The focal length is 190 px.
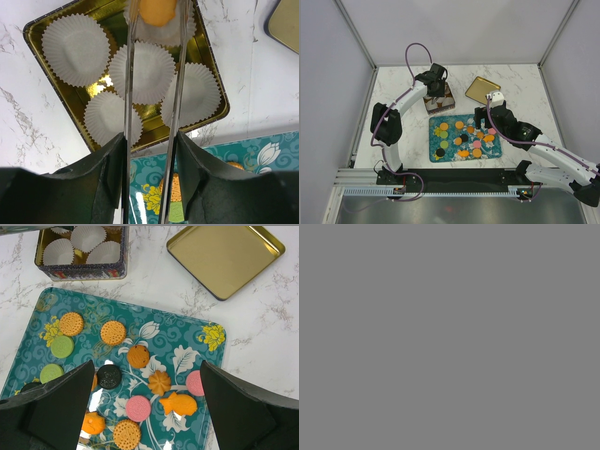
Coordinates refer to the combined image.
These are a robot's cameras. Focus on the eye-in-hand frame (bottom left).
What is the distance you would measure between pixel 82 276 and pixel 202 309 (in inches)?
9.82

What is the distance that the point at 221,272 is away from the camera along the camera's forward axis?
1.256ft

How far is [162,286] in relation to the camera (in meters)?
0.389

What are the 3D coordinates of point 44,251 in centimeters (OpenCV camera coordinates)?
(-21.3, -17.8, 38.6)

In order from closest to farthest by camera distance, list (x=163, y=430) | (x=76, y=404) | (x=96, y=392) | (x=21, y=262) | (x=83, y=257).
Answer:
(x=76, y=404) < (x=163, y=430) < (x=96, y=392) < (x=83, y=257) < (x=21, y=262)

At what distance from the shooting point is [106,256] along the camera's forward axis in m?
0.401

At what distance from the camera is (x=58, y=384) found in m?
0.098

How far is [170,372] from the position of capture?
1.133 feet

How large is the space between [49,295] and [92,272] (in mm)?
108

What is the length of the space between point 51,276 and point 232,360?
0.394 meters

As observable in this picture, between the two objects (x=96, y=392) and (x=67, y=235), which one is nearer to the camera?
(x=96, y=392)

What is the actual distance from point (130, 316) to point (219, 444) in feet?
0.969

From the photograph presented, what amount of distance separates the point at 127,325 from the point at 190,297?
137 millimetres

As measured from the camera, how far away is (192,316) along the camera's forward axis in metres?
0.370

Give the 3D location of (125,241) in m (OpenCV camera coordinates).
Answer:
(-0.046, -0.188, 0.370)

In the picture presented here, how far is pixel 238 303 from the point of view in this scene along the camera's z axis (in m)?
0.368

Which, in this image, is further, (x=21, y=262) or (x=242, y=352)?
(x=21, y=262)

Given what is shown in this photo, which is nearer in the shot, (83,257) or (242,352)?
(242,352)

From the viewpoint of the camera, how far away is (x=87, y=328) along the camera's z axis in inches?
14.82

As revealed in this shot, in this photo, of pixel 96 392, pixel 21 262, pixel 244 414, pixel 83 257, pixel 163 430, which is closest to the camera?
pixel 244 414

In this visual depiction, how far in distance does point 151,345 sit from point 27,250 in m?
0.365

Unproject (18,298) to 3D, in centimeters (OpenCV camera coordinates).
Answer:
(-28.4, -8.6, 40.9)

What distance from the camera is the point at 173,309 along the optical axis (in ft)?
1.232
